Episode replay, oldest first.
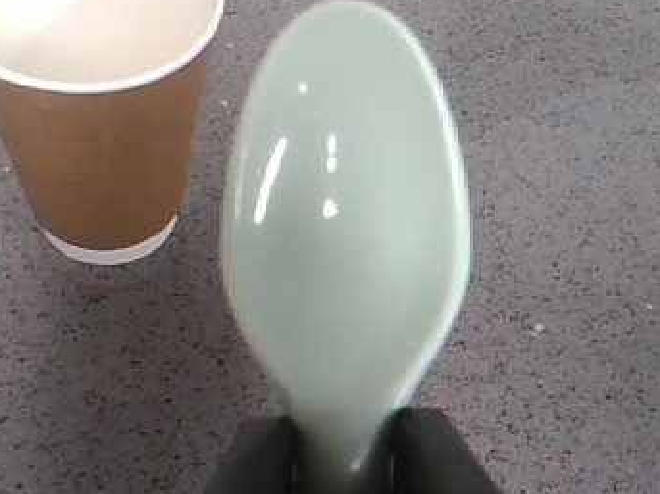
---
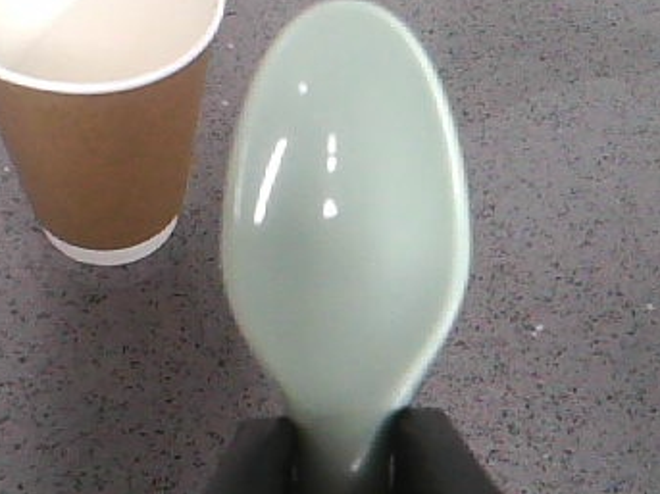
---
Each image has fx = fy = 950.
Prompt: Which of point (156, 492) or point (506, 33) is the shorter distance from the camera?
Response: point (156, 492)

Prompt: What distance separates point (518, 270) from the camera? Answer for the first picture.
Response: approximately 426 mm

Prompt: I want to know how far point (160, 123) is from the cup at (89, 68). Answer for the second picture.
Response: approximately 68 mm

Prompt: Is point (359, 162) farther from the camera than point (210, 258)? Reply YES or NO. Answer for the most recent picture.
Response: NO

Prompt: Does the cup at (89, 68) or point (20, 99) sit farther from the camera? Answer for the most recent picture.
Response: the cup at (89, 68)

